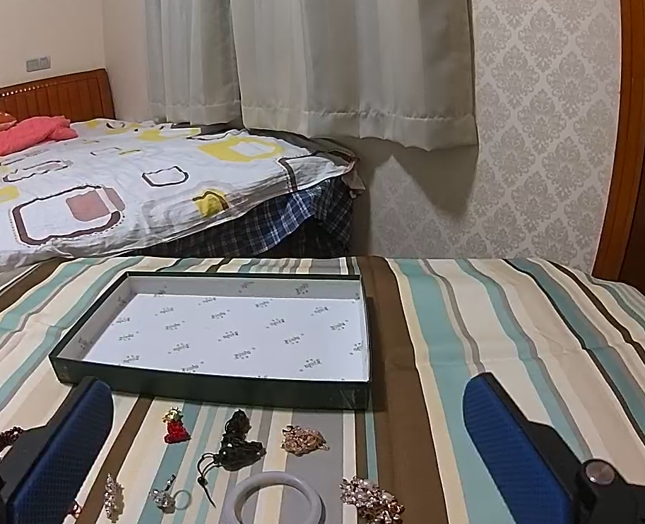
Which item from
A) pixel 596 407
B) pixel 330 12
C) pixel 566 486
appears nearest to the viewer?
pixel 566 486

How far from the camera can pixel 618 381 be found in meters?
0.385

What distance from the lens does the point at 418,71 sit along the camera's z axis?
2.902 feet

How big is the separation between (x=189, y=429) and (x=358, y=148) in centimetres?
101.1

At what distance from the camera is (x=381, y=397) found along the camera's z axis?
0.395 metres

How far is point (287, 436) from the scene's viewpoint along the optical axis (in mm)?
338

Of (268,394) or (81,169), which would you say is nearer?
(268,394)

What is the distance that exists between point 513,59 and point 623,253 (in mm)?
480

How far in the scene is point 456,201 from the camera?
1052mm

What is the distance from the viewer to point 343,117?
1124 millimetres

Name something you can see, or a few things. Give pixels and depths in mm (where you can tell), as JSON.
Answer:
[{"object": "white bangle", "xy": [273, 510]}, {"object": "small red pendant", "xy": [175, 425], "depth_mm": 345}, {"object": "shallow dark green tray", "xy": [220, 388], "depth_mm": 375}]

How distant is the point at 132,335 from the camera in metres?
0.482

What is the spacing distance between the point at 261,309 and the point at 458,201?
2.262 feet

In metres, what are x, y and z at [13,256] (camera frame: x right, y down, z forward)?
(-0.593, -0.010, 0.682)

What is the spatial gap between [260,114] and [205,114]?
269 millimetres

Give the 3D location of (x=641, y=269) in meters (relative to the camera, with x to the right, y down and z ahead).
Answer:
(0.725, 0.016, 0.782)

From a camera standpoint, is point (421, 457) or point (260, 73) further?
point (260, 73)

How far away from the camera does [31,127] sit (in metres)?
1.875
